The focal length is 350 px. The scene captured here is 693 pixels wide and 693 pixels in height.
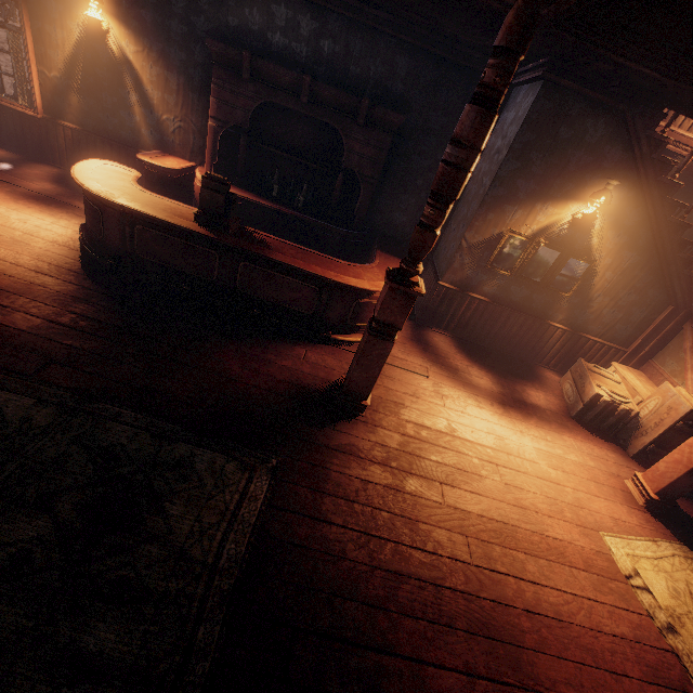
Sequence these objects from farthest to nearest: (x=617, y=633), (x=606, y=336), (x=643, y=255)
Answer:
(x=606, y=336), (x=643, y=255), (x=617, y=633)

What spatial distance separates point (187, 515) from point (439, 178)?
317 cm

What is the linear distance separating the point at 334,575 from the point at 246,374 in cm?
222

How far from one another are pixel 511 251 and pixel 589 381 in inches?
92.7

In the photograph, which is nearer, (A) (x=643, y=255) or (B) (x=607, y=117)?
(B) (x=607, y=117)

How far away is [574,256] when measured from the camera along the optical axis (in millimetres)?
5414

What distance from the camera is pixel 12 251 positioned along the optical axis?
4.36 meters

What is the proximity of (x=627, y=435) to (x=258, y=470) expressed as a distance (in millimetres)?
5464

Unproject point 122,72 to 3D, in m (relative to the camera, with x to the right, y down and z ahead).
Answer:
(-3.81, -4.68, 5.90)

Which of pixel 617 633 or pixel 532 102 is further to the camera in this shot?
pixel 532 102

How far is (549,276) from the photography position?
5680mm

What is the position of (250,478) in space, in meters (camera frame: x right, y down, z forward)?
(-0.82, 1.12, 2.95)

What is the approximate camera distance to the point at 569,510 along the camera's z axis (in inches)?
151

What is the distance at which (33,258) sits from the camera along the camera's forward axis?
4391 mm

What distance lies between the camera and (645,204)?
4.93 meters

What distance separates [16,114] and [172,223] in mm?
5370

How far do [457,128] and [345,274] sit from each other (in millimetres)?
2327

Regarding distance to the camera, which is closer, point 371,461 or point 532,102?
point 371,461

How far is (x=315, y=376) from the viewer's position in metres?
4.29

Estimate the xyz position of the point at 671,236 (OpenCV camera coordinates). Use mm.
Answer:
(4783, -1616, 5094)

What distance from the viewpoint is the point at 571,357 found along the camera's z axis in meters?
6.39

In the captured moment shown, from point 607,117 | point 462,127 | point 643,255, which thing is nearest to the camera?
point 462,127

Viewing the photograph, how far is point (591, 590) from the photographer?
10.3 ft
